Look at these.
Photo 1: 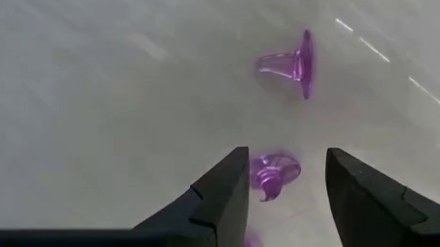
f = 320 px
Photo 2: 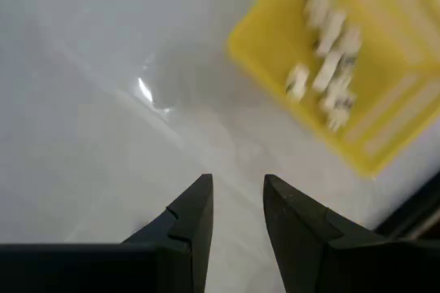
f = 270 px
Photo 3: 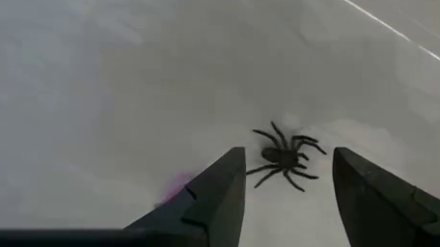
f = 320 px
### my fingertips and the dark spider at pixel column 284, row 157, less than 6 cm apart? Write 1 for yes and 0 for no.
1

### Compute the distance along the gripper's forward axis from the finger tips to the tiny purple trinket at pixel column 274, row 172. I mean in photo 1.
1.8 cm.

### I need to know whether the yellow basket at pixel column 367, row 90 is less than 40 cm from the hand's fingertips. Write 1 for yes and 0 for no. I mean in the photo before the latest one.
1

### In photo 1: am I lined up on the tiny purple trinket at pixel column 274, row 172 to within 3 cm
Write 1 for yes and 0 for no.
1

